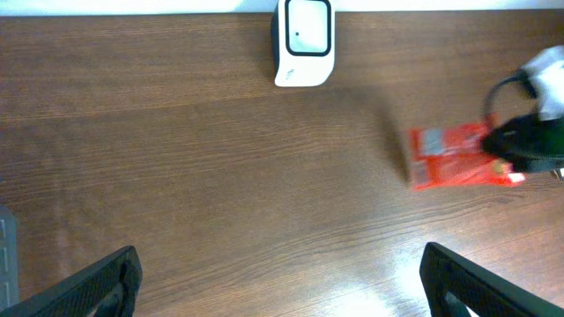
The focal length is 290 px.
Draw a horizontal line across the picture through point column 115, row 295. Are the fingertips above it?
yes

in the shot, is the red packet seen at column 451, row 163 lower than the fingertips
no

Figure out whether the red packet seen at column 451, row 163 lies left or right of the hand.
right

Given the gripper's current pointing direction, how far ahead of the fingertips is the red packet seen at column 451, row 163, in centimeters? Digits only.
32.3

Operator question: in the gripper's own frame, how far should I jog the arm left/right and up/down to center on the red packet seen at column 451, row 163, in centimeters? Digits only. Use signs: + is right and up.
(26.0, -12.7)

